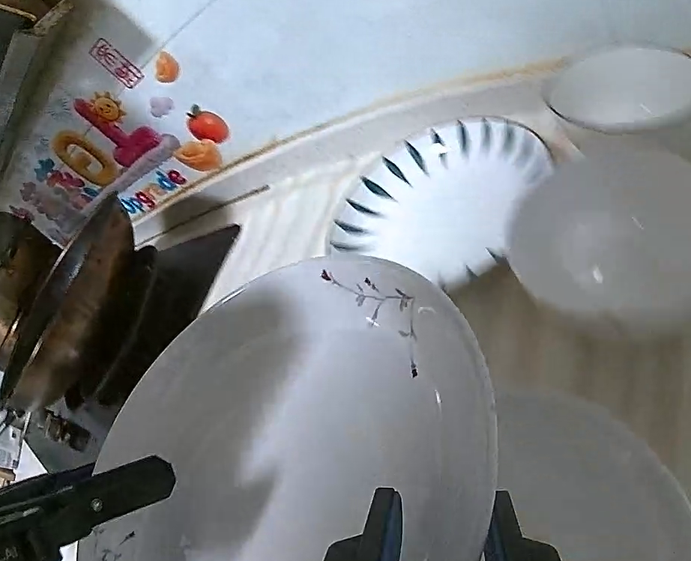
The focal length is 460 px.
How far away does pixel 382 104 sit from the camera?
1.417 ft

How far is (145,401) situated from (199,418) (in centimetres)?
2.8

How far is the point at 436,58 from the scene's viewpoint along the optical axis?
36.7 cm

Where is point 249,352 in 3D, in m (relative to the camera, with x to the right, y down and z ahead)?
(-0.040, 0.028, 0.189)

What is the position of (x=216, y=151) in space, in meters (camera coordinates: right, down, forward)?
(-0.170, -0.171, 0.574)

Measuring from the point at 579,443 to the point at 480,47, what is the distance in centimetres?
31.2

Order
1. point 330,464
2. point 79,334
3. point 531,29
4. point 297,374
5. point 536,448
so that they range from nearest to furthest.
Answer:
point 330,464 → point 297,374 → point 536,448 → point 531,29 → point 79,334

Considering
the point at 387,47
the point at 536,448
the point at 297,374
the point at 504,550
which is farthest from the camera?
the point at 387,47

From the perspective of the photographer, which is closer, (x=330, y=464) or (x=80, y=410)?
(x=330, y=464)

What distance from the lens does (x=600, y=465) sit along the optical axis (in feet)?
0.584

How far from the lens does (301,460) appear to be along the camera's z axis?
156 mm

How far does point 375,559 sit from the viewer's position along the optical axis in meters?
0.076

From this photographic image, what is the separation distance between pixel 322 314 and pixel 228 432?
0.205ft

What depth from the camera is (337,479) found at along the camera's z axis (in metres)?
0.143

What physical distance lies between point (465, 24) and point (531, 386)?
0.286m

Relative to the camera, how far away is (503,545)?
79 mm

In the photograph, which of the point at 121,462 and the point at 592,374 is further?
the point at 592,374

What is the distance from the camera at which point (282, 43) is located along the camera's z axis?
1.317 ft

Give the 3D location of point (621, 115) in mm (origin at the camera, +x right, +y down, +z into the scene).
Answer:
(198, -139, 295)

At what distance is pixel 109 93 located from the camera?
516mm

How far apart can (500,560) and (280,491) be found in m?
0.098

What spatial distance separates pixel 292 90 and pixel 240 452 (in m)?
0.385
